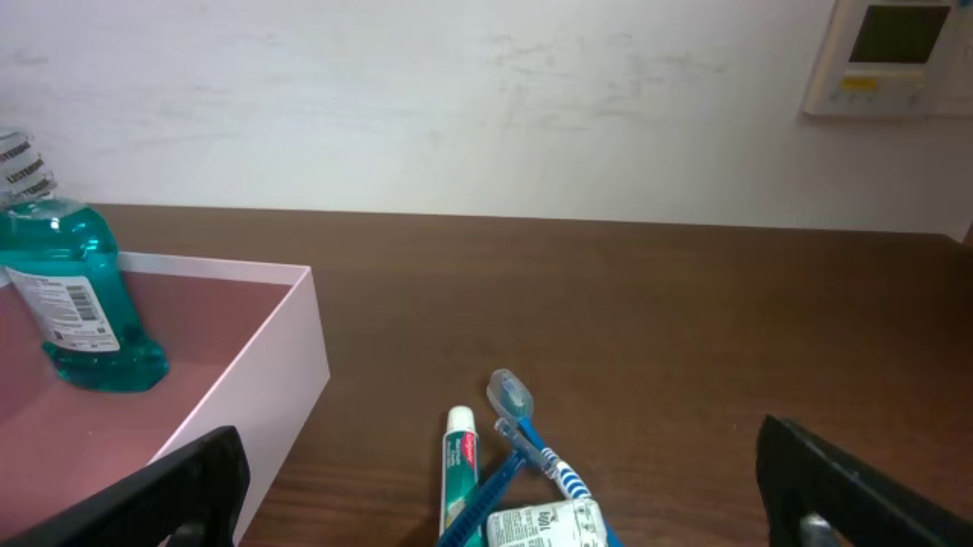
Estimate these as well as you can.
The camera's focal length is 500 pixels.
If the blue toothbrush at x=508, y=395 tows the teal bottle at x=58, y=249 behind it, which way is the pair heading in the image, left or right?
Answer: Right.
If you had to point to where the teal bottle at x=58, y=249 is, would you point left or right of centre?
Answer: Left.
